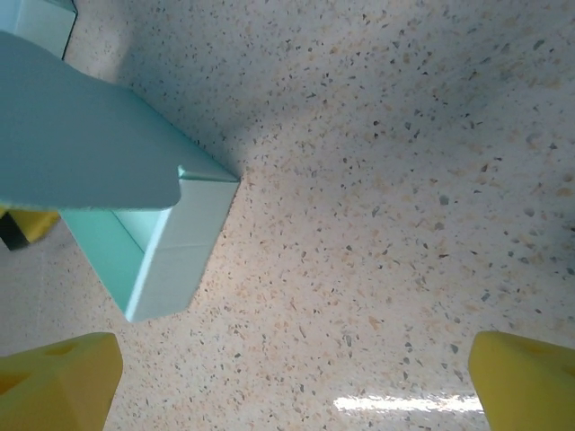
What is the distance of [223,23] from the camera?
209mm

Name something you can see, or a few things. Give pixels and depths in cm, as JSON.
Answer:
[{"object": "box", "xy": [171, 250], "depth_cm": 19.6}]

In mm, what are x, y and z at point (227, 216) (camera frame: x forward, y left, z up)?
(211, 37, 1)

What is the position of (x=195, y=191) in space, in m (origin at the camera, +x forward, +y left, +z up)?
(0.185, 0.049, 0.014)

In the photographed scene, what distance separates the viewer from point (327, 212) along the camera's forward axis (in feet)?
0.55

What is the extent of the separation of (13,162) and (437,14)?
161mm

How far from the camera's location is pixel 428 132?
0.14 meters

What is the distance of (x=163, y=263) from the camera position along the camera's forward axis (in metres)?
0.20

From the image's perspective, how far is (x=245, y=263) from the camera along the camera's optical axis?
204 mm

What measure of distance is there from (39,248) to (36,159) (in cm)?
37.3

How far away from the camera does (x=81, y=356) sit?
0.255 feet

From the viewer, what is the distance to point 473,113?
128 millimetres

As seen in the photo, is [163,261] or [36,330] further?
[36,330]

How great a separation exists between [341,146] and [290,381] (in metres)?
0.12

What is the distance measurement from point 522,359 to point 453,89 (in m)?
0.10

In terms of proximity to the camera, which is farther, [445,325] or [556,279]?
[445,325]

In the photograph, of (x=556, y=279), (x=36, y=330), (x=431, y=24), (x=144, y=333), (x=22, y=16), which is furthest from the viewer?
(x=36, y=330)

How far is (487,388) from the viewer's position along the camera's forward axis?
0.282ft
